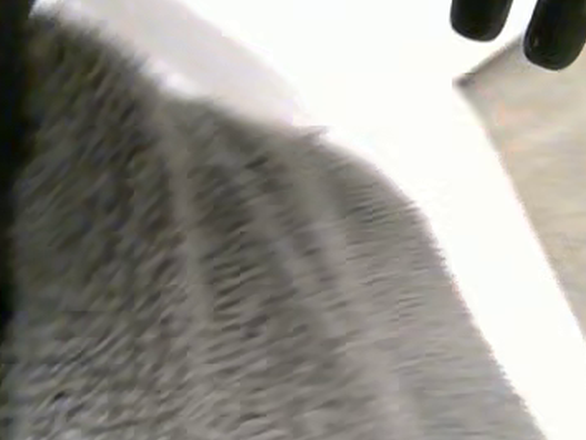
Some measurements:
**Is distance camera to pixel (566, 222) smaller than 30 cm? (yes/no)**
no

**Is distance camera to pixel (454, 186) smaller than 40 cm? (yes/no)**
no

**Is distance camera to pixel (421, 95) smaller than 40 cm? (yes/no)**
no

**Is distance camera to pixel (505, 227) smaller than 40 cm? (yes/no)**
no

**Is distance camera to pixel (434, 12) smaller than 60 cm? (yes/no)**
no

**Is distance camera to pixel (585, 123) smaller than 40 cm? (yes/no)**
no

